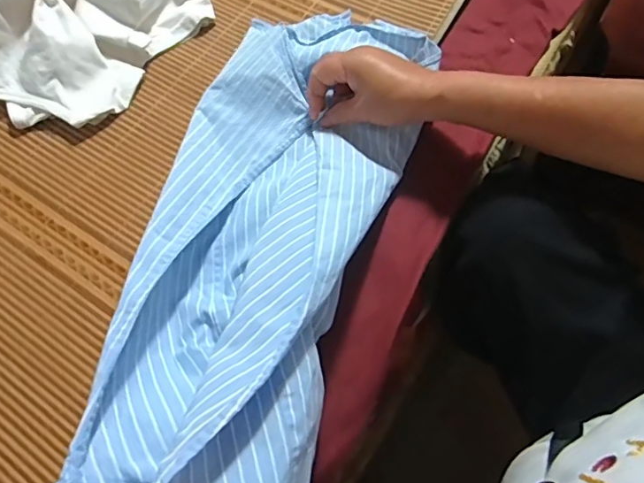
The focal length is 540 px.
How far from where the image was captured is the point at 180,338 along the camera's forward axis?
44.1 cm

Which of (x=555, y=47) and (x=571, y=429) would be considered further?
(x=555, y=47)

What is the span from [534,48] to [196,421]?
0.486 m

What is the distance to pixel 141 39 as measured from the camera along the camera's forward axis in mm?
577

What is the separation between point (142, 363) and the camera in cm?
41.5

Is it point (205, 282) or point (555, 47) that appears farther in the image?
point (555, 47)

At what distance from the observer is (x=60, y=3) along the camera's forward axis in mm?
562

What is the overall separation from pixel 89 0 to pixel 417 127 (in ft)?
1.228

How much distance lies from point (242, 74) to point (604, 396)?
440 mm

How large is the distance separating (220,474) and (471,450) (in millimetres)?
459

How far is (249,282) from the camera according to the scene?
408mm

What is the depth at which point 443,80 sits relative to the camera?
44.3 cm

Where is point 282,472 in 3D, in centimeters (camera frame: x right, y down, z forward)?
(-2.3, 14.3, 35.5)

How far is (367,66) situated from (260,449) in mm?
317

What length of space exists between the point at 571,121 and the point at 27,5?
1.782 feet

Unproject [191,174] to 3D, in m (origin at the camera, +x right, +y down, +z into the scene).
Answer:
(-0.115, -0.062, 0.486)

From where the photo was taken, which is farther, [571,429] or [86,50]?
[86,50]

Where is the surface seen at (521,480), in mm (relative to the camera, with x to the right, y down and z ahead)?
(159, 186, 432)

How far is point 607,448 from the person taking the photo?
12.81 inches

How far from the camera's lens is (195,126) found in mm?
521

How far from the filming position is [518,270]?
1.452ft
